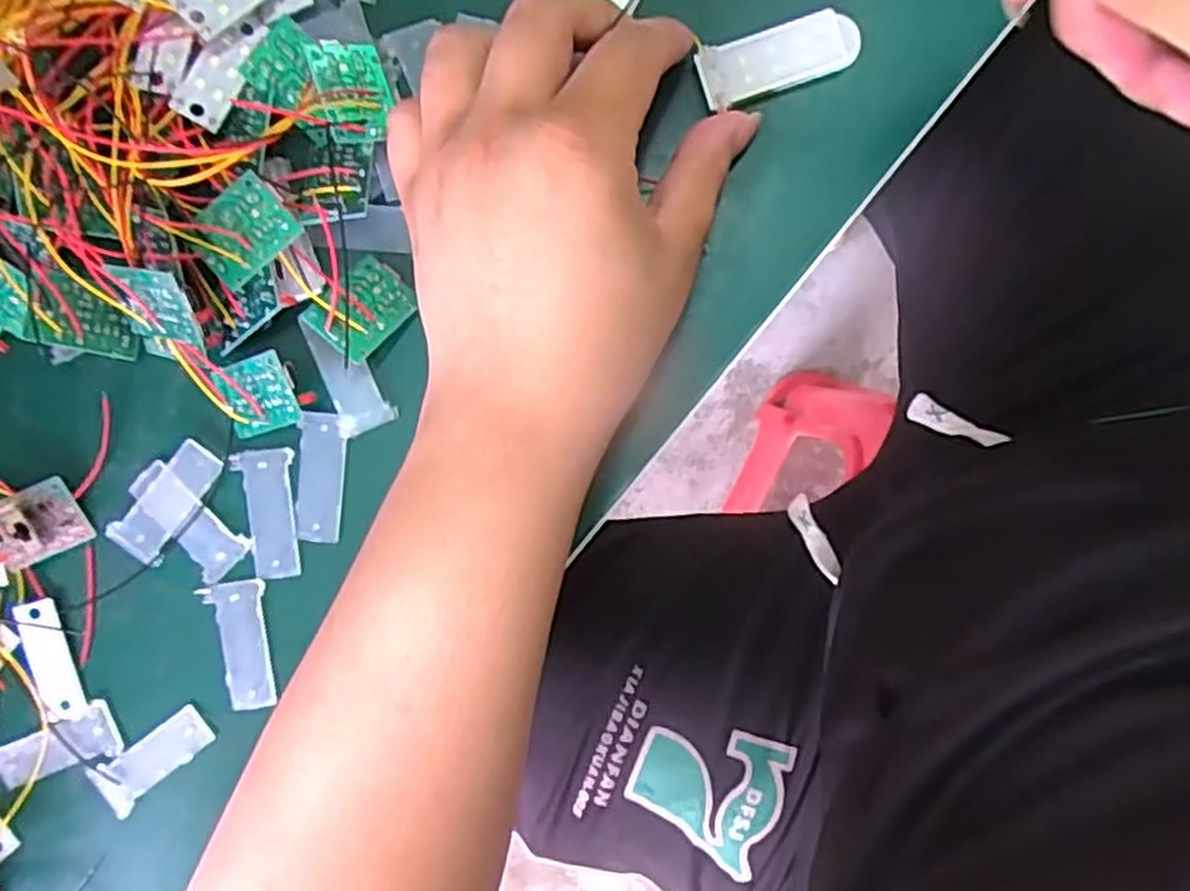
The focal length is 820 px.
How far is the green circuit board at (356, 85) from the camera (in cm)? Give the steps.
Edge pixels: (351, 43), (351, 141)
Actual size ≈ 3.4 cm
Size in pixels = 141 − 43 = 98 px
Depth = focal length × actual size / size in pixels = 820 × 3.4 / 98 = 28.4 cm
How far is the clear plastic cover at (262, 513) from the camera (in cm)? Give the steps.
Edge pixels: (261, 449), (272, 580)
Actual size ≈ 4.9 cm
Size in pixels = √((272 − 261)² + (580 − 449)²) = 131 px
Depth = focal length × actual size / size in pixels = 820 × 4.9 / 131 = 30.7 cm
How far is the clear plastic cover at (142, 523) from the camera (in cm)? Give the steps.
Edge pixels: (203, 446), (124, 550)
Actual size ≈ 4.8 cm
Size in pixels = √((203 − 124)² + (550 − 446)²) = 131 px
Depth = focal length × actual size / size in pixels = 820 × 4.8 / 131 = 30.0 cm
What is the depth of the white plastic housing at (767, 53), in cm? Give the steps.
Edge pixels: (700, 82), (860, 30)
Actual size ≈ 5.9 cm
Size in pixels = √((860 − 700)² + (82 − 30)²) = 168 px
Depth = focal length × actual size / size in pixels = 820 × 5.9 / 168 = 28.8 cm
